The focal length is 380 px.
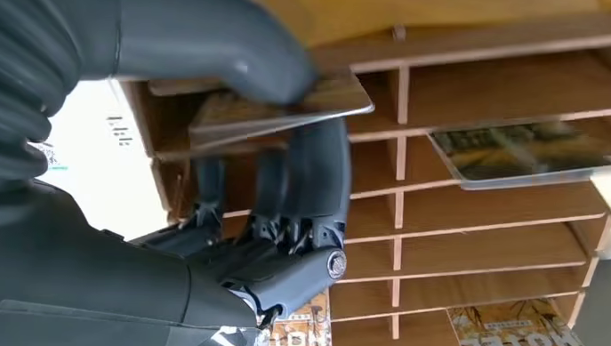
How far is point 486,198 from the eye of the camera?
0.18m

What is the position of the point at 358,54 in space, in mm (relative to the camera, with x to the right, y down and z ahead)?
(20, -44, 142)

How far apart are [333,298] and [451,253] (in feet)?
0.22

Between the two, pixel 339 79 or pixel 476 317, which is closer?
pixel 339 79

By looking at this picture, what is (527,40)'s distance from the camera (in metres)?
0.14

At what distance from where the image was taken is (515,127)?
14.4 centimetres

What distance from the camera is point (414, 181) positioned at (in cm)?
16.3

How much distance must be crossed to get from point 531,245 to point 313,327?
120 millimetres

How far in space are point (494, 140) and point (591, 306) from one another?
0.38m

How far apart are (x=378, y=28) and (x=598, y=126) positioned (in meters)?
0.11

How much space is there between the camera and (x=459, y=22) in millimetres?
148

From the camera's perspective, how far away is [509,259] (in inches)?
7.49

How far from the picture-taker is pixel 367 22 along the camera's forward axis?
0.15m

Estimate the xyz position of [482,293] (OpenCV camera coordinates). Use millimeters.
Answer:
(93, 63, 197)

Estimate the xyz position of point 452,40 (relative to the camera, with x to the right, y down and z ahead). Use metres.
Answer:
(0.055, -0.049, 0.143)

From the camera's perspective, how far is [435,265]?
188 mm

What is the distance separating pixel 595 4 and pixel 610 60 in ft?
0.09

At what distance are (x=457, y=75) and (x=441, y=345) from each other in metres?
0.14

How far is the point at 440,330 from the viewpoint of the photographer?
21.2 centimetres

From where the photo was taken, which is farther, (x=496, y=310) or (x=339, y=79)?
(x=496, y=310)
